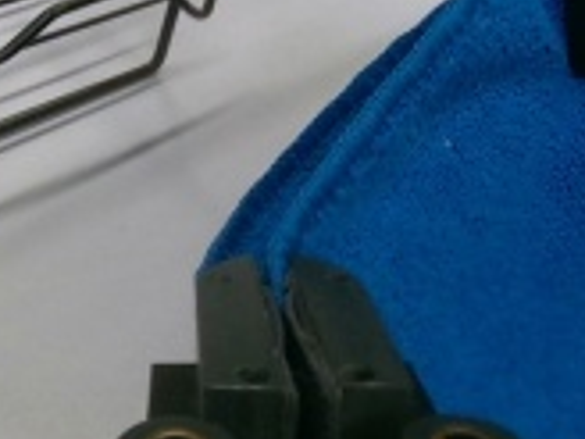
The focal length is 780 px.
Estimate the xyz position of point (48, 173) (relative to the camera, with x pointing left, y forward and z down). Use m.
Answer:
(0.074, 0.227, -0.014)

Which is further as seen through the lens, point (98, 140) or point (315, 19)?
point (315, 19)

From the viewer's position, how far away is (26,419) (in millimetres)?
176

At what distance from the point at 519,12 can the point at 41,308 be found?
13.3 cm

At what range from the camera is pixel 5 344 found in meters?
0.187

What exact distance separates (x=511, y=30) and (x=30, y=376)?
13.5cm

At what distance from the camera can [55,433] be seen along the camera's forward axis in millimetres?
176

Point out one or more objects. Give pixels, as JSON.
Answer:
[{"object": "cloth", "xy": [579, 258]}]

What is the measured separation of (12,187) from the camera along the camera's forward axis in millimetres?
219

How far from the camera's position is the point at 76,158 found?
9.22 inches

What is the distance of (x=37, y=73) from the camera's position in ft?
0.828

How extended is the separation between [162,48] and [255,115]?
3.9 cm

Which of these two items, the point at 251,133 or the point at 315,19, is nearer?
the point at 251,133

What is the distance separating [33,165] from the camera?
8.93 inches

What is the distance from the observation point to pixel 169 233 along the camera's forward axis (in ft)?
0.743

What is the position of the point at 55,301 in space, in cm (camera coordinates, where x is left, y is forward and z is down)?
(6.3, 19.9, 2.2)

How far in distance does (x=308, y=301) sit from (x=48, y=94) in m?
0.190
